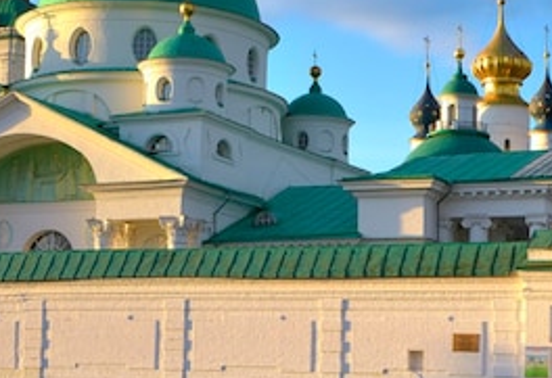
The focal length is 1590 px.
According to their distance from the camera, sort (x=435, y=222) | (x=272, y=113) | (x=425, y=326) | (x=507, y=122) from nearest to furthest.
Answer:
(x=425, y=326) → (x=435, y=222) → (x=272, y=113) → (x=507, y=122)

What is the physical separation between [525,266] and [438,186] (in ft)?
43.6

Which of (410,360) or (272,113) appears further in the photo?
(272,113)

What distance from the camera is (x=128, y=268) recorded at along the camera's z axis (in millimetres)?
33819

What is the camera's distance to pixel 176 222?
4388 centimetres

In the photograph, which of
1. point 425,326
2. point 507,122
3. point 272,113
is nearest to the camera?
point 425,326

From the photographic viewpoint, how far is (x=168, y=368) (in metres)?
32.9

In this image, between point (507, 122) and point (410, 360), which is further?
point (507, 122)

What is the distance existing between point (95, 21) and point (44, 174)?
550 cm

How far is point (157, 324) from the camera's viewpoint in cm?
3322

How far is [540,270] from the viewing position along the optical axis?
29.7 m

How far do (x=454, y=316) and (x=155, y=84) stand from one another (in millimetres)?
18148

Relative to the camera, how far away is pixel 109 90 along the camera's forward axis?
48738mm

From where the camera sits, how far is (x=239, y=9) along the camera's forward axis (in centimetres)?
5113

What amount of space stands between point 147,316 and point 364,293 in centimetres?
480

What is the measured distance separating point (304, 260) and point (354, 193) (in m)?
10.8

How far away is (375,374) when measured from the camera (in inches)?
1227

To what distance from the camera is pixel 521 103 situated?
210 ft

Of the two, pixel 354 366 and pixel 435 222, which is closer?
pixel 354 366

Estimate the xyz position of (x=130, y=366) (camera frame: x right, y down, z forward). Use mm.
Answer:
(-2966, 3631, 33282)

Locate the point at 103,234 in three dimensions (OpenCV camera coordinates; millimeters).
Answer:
(-4775, 1262, 44855)

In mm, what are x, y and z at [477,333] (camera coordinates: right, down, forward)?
(3842, 2748, 30417)

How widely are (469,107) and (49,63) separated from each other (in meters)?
17.5
